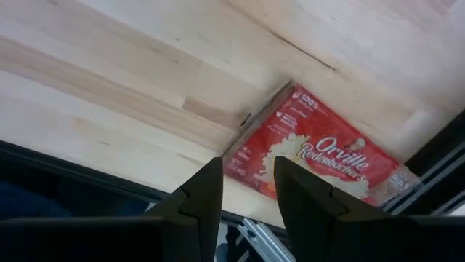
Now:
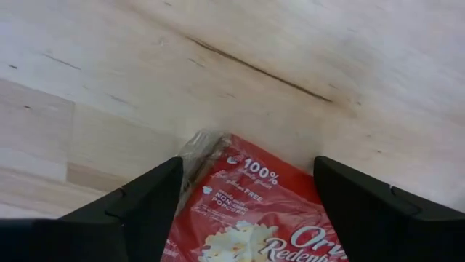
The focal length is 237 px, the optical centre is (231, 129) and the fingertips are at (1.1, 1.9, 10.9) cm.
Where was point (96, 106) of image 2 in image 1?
[213, 64]
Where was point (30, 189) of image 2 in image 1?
[156, 110]
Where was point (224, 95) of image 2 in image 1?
[283, 63]
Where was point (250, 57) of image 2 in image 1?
[300, 44]
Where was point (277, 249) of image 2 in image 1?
[307, 151]
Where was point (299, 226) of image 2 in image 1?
[323, 136]
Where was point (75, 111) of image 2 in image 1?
[201, 66]
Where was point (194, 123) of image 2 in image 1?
[265, 78]
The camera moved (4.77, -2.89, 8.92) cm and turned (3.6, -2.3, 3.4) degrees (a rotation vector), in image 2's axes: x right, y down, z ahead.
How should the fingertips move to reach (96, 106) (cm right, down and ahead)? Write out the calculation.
In image 1: (213, 64)
Lens distortion: small
Without the rotation = (213, 64) rotated by (-3.6, 2.3, -3.4) degrees = (219, 81)
Shift in x = 219 - 96 = 123 px
Pixels from centre = 219 - 231 = -12 px
Depth = (focal length * move right - pixels from centre * move ahead) / shift = (237 * 4.77 - (-12) * 8.92) / 123 = (1130.49 - (-107.04)) / 123 = 1237.53 / 123 = 10.1 cm
Right of the camera = (x - centre x) * depth / focal length = (96 - 231) * 10.1 / 237 = -5.8 cm
Down from the camera = (y - centre y) * depth / focal length = (106 - 129) * 10.1 / 237 = -1.0 cm
Offset = (right, down, depth) - fingertips = (-5.8, -1.0, 10.1) - (1.1, 1.9, 10.9) = (-6.9, -2.9, -0.8) cm
Would the fingertips close on that exact spot? no
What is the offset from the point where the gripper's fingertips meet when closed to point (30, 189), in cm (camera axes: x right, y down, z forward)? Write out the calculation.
In image 1: (156, 110)
Lens distortion: small
Without the rotation = (156, 110) rotated by (-3.6, 2.3, -3.4) degrees = (166, 129)
Shift in x = 166 - 30 = 136 px
Pixels from centre = 166 - 231 = -65 px
Depth = (focal length * move right - pixels from centre * move ahead) / shift = (237 * 4.77 - (-65) * 8.92) / 136 = (1130.49 - (-579.8)) / 136 = 1710.29 / 136 = 12.6 cm
Right of the camera: about -10.9 cm
Down from the camera: about 3.2 cm
Offset = (right, down, depth) - fingertips = (-10.9, 3.2, 12.6) - (1.1, 1.9, 10.9) = (-12.0, 1.3, 1.7) cm
Would the fingertips close on that exact spot? no
